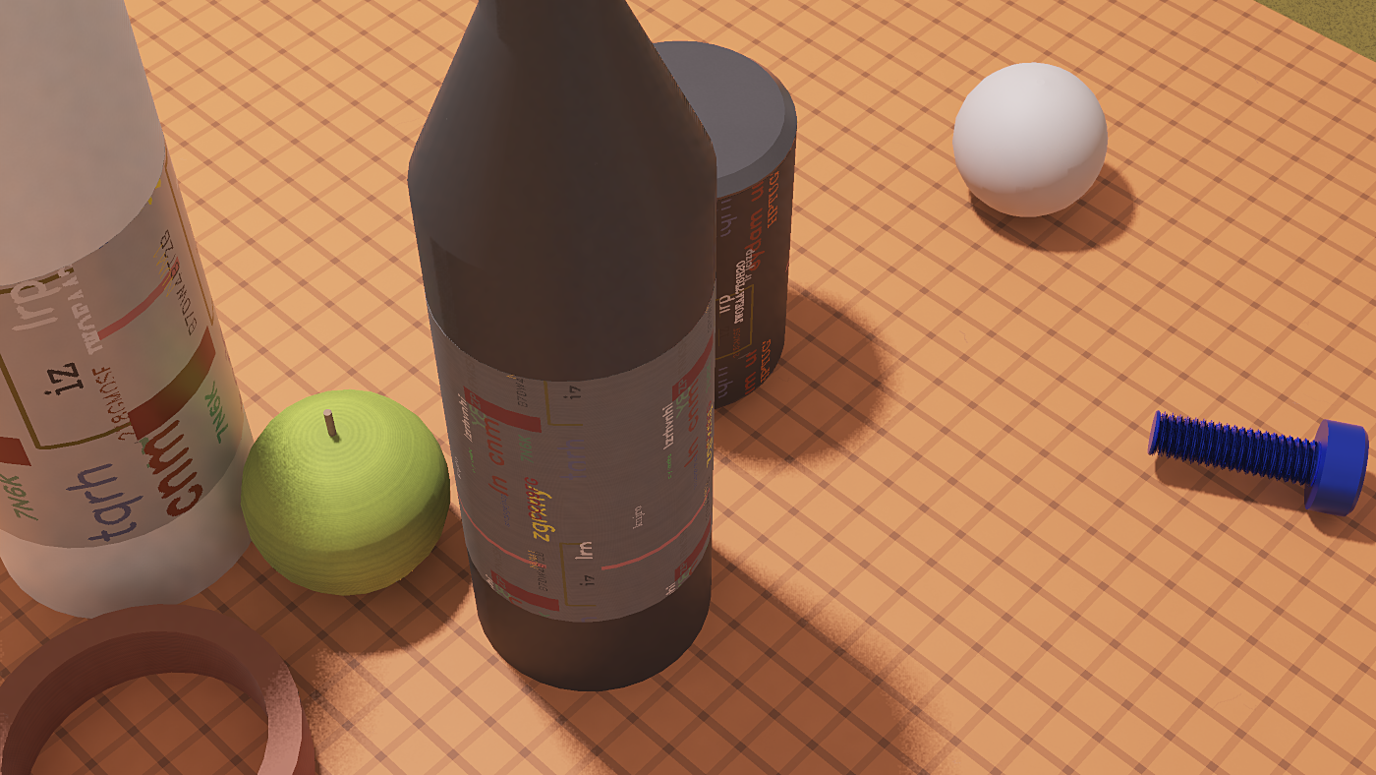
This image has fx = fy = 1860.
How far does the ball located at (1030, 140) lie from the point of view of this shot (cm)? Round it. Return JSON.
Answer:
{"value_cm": 67}
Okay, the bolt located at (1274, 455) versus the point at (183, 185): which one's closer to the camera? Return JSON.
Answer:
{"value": "bolt located at (1274, 455)"}
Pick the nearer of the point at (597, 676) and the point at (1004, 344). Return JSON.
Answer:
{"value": "point at (597, 676)"}
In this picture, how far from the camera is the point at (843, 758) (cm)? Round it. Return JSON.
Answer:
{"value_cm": 56}
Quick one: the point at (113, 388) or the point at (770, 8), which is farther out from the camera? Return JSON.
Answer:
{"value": "point at (770, 8)"}
